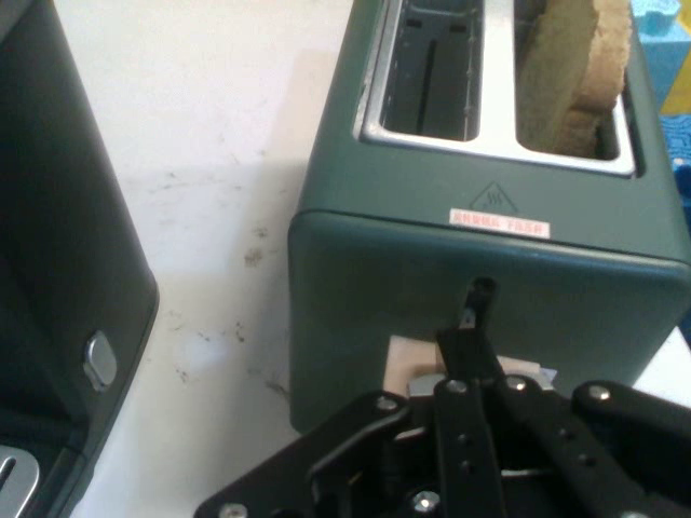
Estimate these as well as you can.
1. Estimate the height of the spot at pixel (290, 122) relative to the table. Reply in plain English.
The spot at pixel (290, 122) is 0.000 m above the table.
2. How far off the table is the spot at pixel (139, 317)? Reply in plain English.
Relative to the table, the height of the spot at pixel (139, 317) is 0.020 m.
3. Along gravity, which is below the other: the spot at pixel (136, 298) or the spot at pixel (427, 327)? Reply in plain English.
Of the spot at pixel (136, 298) and the spot at pixel (427, 327), the spot at pixel (136, 298) is lower.
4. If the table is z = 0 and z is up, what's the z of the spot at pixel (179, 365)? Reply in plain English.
Relative to the table, the height of the spot at pixel (179, 365) is 0.000 m.
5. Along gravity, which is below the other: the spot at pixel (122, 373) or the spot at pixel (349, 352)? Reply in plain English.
The one that's lower is the spot at pixel (122, 373).
